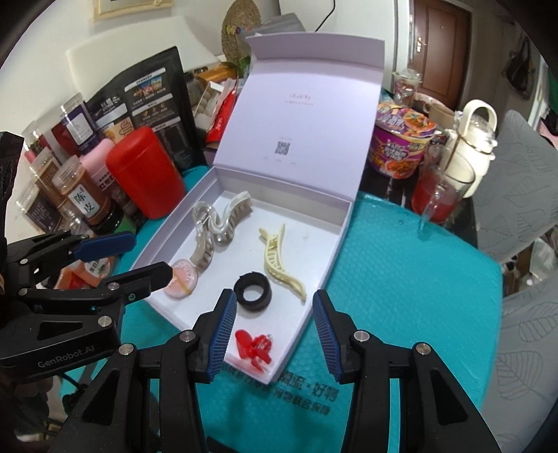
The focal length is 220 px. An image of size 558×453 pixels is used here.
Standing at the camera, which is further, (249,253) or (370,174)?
(370,174)

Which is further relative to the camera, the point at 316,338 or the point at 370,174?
the point at 370,174

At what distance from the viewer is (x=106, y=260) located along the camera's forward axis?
0.287 metres

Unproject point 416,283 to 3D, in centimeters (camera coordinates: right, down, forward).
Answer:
(18.6, 6.0, 23.3)

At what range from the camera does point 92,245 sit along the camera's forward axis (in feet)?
0.409

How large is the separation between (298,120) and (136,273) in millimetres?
271

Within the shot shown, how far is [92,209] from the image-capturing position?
0.261 m

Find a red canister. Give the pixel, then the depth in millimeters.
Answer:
(145,178), 294 millimeters

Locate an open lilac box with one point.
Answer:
[344, 223]

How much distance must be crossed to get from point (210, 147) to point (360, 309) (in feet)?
1.233

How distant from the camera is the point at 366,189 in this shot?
0.349m

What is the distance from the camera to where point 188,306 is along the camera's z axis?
0.856 feet

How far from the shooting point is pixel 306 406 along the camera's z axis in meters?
0.180

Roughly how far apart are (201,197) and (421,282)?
1.137ft

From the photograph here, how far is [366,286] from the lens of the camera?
0.810ft

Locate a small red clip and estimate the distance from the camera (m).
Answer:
(253, 347), 0.199 m

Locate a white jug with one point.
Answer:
[471, 139]

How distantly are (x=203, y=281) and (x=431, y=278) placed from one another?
31.3 cm

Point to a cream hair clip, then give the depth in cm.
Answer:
(279,258), 26.5 cm

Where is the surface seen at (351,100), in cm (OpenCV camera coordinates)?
(10.6, -19.0, 24.0)

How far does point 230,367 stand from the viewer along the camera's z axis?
216 mm

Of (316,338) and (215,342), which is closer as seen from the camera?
(215,342)

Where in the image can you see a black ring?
[253, 288]
